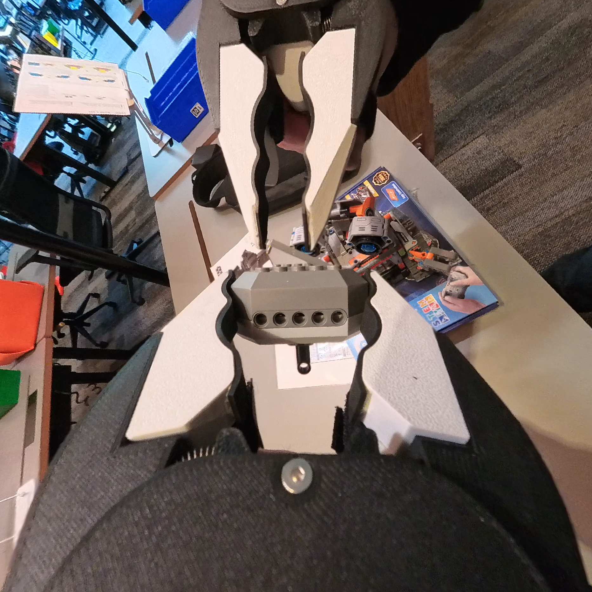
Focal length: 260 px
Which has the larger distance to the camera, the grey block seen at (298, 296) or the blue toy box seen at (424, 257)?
blue toy box

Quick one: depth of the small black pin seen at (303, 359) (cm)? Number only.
13.1

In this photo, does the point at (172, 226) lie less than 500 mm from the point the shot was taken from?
no

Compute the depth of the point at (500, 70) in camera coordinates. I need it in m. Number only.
1.206

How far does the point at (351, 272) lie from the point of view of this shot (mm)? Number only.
116

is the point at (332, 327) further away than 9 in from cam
no

